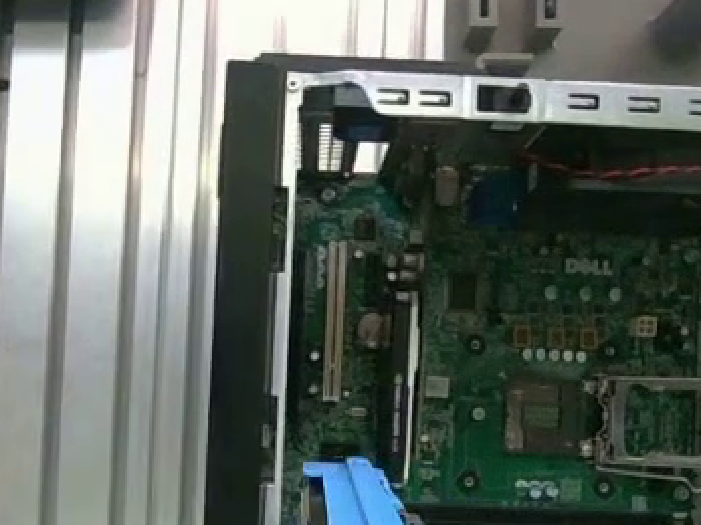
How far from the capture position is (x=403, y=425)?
14.32 inches

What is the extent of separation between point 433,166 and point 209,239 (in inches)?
5.35

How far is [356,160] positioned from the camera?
44.8 centimetres

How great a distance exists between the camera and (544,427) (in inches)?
17.13

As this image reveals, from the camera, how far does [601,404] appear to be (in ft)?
1.437

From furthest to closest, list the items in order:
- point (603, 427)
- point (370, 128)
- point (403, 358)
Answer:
point (603, 427) → point (403, 358) → point (370, 128)

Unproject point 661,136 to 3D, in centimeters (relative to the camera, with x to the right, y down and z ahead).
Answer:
(11.4, -4.5, 30.4)

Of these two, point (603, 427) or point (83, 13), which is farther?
point (83, 13)

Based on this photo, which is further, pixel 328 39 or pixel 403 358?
pixel 328 39

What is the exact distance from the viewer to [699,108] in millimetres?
300

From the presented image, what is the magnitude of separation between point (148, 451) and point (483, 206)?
9.06 inches

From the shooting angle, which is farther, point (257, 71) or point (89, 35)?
point (89, 35)

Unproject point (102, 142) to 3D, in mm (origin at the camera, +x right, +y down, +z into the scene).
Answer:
(-143, -69, 466)

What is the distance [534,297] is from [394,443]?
13.2 cm

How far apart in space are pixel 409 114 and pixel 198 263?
0.204 metres

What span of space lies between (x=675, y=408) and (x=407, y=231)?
176 mm

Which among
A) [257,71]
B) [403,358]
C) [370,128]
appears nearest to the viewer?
[257,71]

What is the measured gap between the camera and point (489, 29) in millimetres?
457

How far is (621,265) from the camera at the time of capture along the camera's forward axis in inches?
17.75

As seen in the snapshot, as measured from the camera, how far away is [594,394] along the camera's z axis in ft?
1.440

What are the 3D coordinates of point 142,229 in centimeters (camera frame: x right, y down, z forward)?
(-11.9, -1.9, 46.0)

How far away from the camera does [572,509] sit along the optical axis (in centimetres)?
43.2

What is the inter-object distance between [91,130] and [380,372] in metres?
0.217
